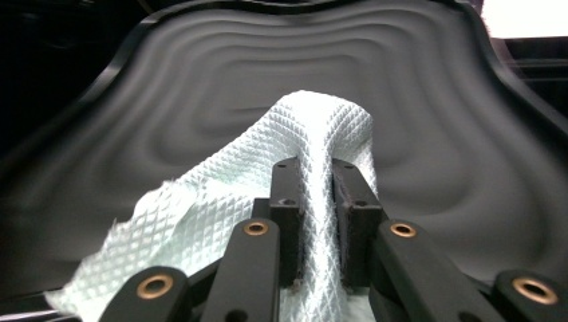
Q1. Which object has the greater depth, the spot at pixel (206, 230) or the spot at pixel (28, 108)? Format: JSON
A1. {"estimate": "spot at pixel (28, 108)"}

Q2. Estimate how far from the lens the spot at pixel (165, 306) is. Measure in millimeters. Roughly is fine. Format: JSON
A2. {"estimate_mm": 48}

Q3. Estimate the true distance between the spot at pixel (165, 306) and the spot at pixel (251, 235). Measure in millimeters. Roughly is fine. Format: JSON
A3. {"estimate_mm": 21}

Q4. Along the viewing direction, how far away is the spot at pixel (528, 47)? Measure in millimeters. Roughly is fine. Format: JSON
A4. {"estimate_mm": 1459}

Q5. What's the distance between the spot at pixel (283, 141) and the spot at pixel (206, 230)? Measure in millimeters. Roughly is fine. Format: JSON
A5. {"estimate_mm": 39}

